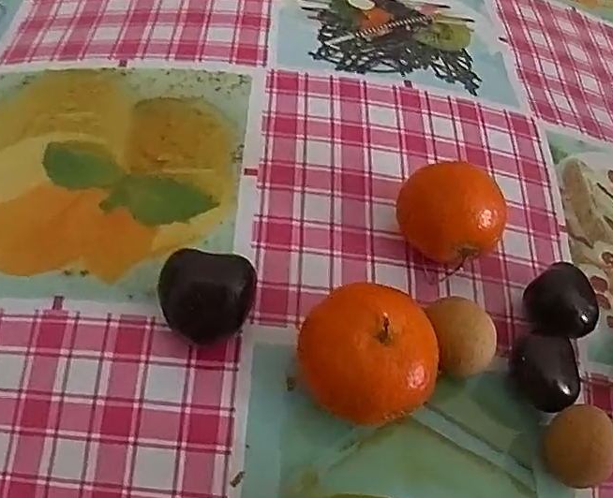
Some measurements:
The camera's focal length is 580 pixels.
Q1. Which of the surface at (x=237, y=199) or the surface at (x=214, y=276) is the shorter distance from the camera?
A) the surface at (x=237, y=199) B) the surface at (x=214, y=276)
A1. B

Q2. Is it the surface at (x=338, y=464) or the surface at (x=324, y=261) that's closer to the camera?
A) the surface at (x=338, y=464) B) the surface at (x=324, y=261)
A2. A

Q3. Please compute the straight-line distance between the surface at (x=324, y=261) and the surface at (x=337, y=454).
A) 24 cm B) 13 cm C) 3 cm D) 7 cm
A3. D

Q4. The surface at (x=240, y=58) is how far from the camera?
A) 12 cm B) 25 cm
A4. B

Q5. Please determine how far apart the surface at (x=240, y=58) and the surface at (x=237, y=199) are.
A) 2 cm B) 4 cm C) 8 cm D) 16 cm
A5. C

